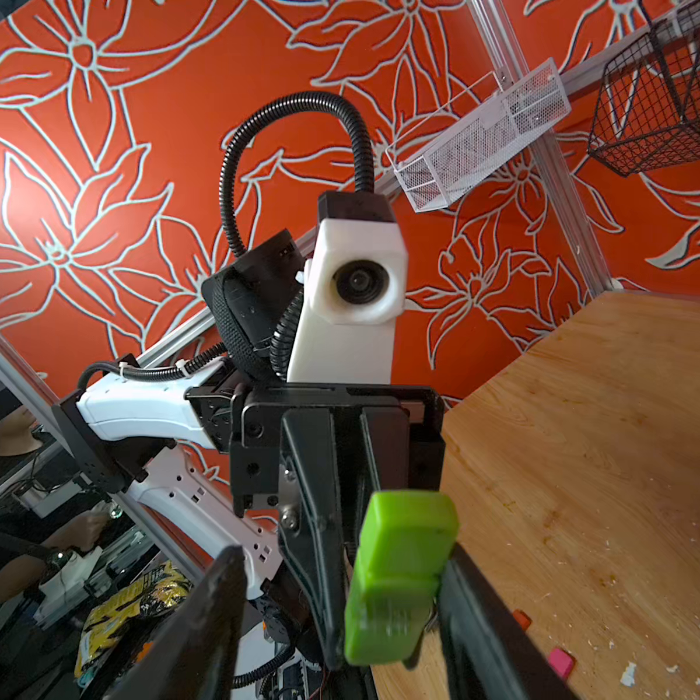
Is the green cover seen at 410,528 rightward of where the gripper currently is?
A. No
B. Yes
B
